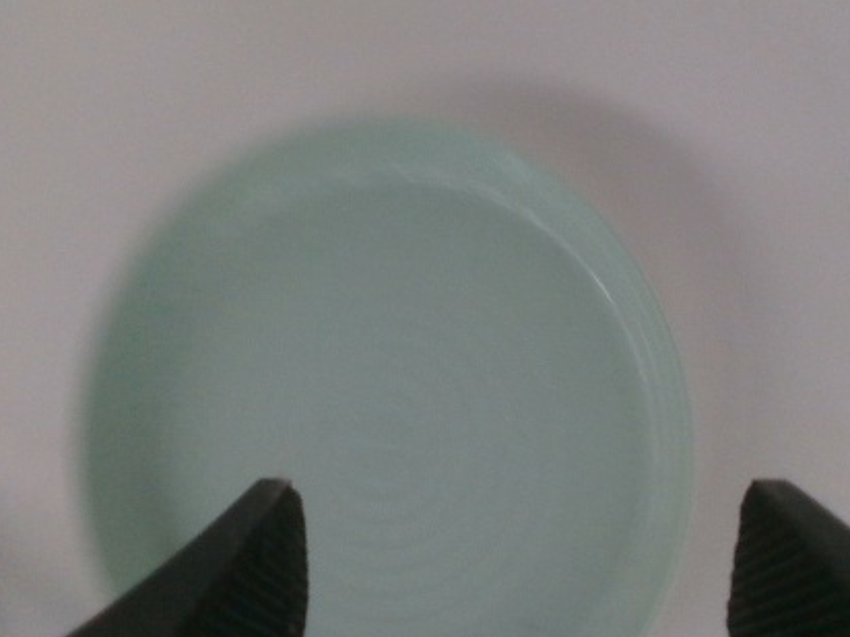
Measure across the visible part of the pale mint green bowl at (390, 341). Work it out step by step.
Physical span ≈ 18.2 cm
Edges: (89, 394), (685, 394)
Span in pixels = 685 - 89 = 596 px
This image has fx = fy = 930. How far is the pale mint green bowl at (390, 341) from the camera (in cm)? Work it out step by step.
Depth = focal length * physical span / span in pixels = 930 * 18.2 / 596 = 28.4 cm
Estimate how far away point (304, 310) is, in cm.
28.7
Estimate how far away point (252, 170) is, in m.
0.294
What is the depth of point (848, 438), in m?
0.242
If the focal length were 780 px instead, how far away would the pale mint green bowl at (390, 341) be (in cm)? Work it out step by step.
Depth = focal length * physical span / span in pixels = 780 * 18.2 / 596 = 23.8 cm
